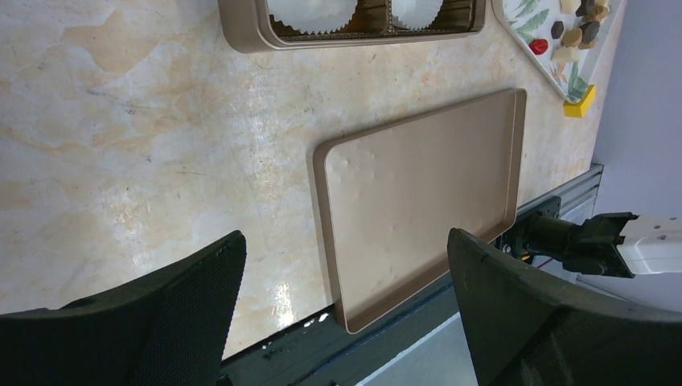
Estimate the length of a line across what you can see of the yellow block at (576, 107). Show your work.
True size ~ 5.7 cm
Edges: (565, 115), (595, 95)
Size in pixels = sqrt((595 - 565)**2 + (115 - 95)**2) = 36 px
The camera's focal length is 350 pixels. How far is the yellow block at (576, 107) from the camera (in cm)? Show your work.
Depth = focal length * true size / size in pixels = 350 * 5.7 / 36 = 55.4 cm
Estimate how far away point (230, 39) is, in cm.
21.9
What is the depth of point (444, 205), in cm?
42.1
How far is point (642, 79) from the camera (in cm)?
64.5
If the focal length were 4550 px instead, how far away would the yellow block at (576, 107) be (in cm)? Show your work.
Depth = focal length * true size / size in pixels = 4550 * 5.7 / 36 = 720.4 cm
